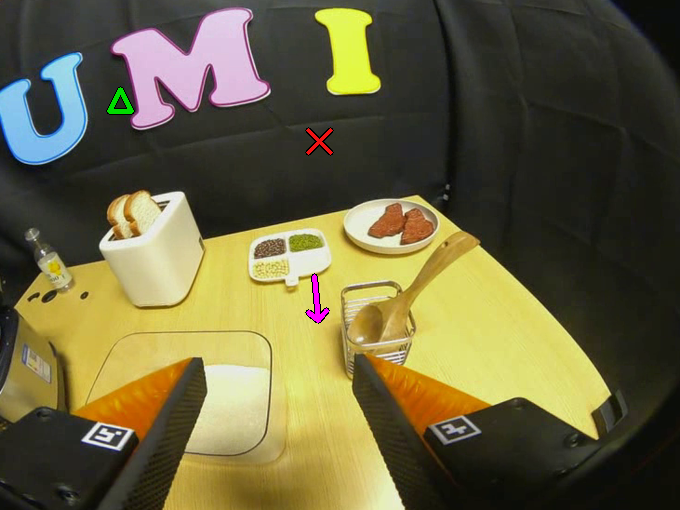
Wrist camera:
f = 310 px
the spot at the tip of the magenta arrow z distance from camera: 44.5 centimeters
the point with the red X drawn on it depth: 75.1 centimeters
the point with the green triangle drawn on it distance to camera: 47.4 centimeters
